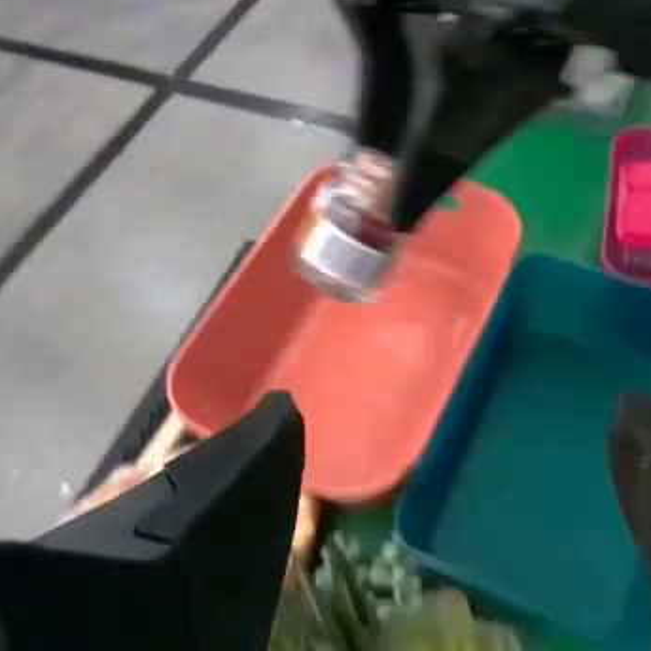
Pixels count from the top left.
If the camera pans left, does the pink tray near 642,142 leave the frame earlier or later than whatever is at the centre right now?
earlier
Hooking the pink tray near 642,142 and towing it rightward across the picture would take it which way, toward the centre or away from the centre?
away from the centre
